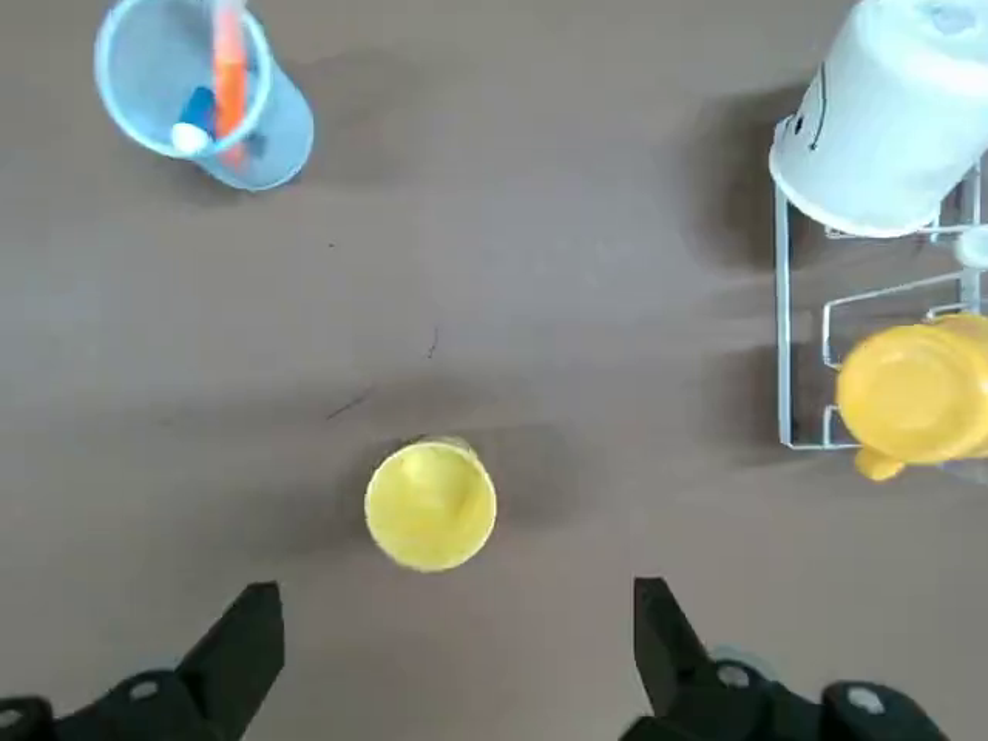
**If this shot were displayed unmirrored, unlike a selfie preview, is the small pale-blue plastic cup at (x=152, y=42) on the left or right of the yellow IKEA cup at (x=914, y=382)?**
Left

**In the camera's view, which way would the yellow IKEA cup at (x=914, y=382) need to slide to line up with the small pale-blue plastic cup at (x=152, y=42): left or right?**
Left

